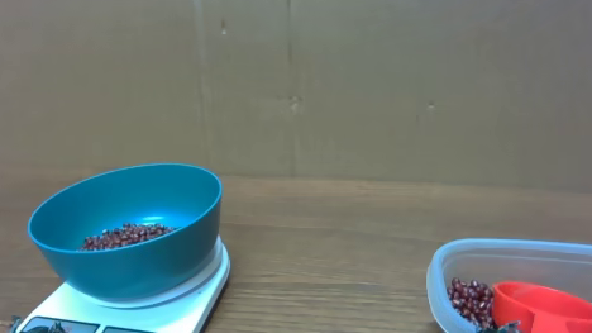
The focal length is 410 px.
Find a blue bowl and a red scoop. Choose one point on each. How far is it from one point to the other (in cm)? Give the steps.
Blue bowl: pixel (166, 194), depth: about 44.5 cm
Red scoop: pixel (559, 319), depth: about 24.4 cm
Difference across the image: about 29.7 cm
Depth difference = 44.5 - 24.4 = 20.1 cm
Distance = sqrt(difference across the image^2 + depth difference^2) = sqrt(29.7^2 + 20.1^2) = 35.9 cm
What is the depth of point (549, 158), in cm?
54.6
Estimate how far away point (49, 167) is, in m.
0.773
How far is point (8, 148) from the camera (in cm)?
79.7
